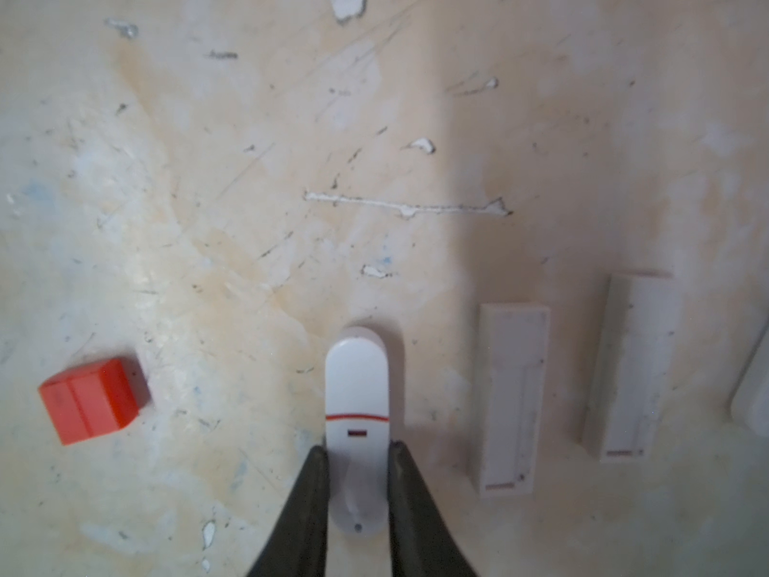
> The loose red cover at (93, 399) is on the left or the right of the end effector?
left
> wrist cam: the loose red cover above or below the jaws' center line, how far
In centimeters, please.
2.5 up
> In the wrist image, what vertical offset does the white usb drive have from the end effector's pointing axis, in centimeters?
2.4 up
